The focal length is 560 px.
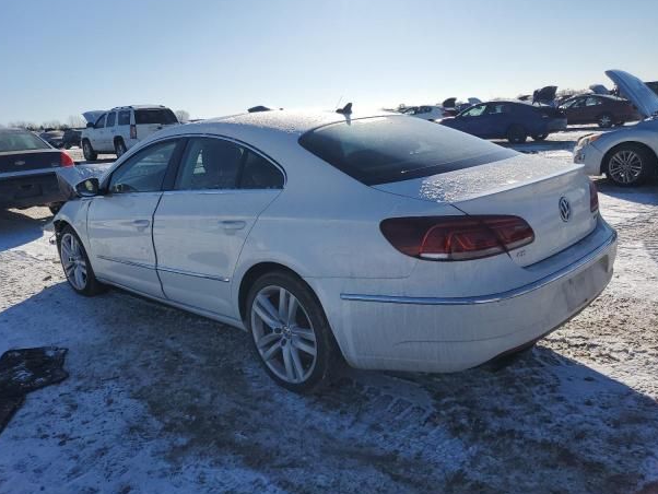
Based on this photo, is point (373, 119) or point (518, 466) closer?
point (518, 466)

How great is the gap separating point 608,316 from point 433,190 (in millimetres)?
2047

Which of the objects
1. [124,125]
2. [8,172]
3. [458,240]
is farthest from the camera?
[124,125]

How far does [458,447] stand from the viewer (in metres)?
2.61

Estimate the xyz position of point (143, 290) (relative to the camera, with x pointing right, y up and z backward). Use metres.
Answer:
(-1.38, -0.32, -4.21)

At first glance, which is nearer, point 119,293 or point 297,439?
point 297,439

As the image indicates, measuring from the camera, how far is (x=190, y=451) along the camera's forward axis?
2.70 meters

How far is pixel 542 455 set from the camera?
2.51 m

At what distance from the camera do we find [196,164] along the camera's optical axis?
12.1 ft

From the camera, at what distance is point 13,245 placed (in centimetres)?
722

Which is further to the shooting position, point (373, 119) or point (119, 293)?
point (119, 293)

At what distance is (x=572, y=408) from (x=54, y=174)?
7880mm

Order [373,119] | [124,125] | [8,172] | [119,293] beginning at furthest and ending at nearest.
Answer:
[124,125] → [8,172] → [119,293] → [373,119]

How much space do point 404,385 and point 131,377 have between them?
1.66m

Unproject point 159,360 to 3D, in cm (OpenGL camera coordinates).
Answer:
(-111, -74, -369)

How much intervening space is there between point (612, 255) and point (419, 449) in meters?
1.55

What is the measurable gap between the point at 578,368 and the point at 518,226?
1.20m

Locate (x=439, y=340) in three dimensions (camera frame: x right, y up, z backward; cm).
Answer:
(49, -41, -251)

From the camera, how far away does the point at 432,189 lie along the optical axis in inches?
105

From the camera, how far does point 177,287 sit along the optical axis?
380 centimetres

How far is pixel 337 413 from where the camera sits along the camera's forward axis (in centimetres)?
298

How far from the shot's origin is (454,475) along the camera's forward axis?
7.95 ft

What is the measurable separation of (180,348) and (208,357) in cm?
27
